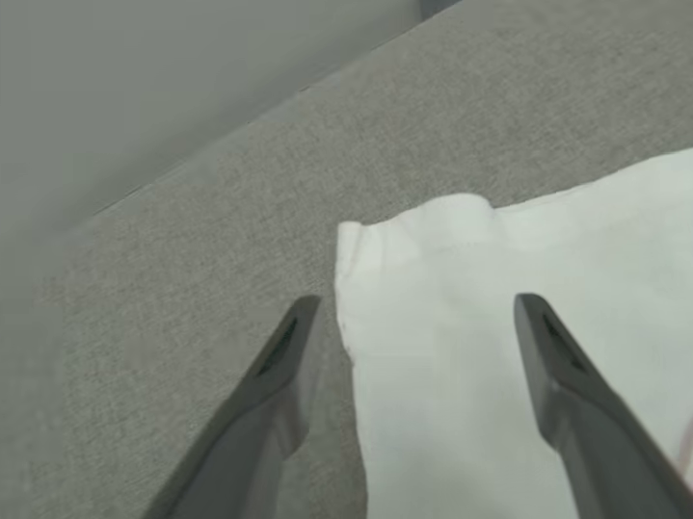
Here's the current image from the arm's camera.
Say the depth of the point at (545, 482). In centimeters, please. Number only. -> 11.2
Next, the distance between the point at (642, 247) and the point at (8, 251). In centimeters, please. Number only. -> 63.4
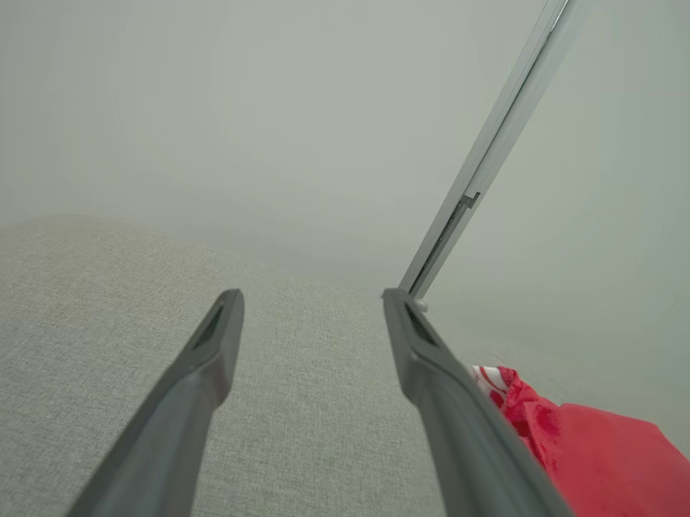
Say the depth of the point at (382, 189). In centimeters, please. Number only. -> 70.1
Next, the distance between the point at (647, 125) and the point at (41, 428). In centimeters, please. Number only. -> 92.2
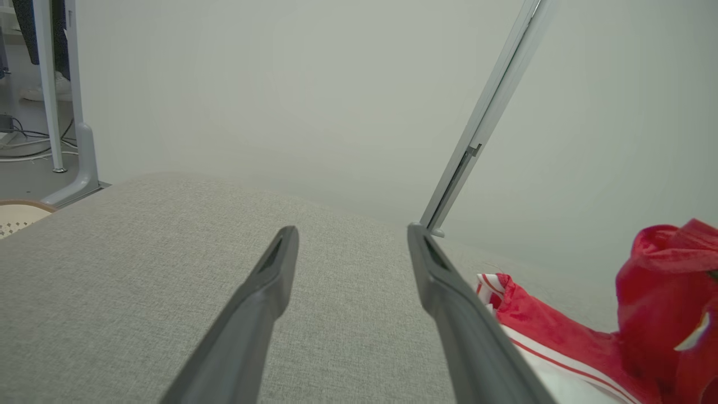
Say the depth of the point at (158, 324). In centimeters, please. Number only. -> 19.0
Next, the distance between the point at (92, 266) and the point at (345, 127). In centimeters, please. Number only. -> 56.2
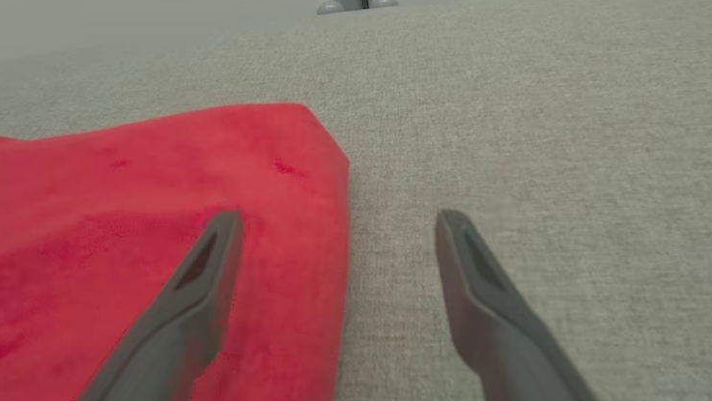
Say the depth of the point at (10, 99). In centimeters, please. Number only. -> 27.4
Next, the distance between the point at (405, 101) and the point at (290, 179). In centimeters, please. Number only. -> 9.1
